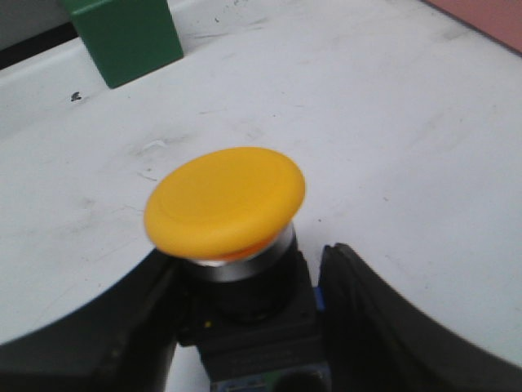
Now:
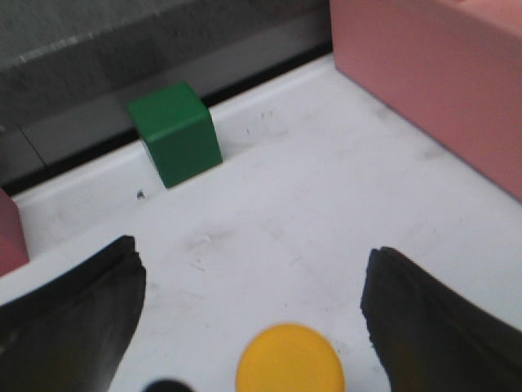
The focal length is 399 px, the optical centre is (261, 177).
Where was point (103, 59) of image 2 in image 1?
out of view
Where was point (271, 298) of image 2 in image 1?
hidden
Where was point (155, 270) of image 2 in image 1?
[91, 183]
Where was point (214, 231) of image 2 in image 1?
[170, 135]
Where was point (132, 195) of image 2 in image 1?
[65, 97]
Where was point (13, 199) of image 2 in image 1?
out of view
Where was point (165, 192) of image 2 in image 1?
[108, 92]
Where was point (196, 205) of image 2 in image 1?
[149, 105]
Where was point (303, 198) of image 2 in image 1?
[286, 93]
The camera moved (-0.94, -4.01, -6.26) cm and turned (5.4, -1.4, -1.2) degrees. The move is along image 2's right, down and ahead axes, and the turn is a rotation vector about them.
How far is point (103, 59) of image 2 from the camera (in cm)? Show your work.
Match in image 1: out of view, so can't triangulate
Depth by eye: about 28.8 cm
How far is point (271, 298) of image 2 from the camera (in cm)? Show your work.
Match in image 1: hidden, so can't triangulate
Depth by eye: about 23.6 cm
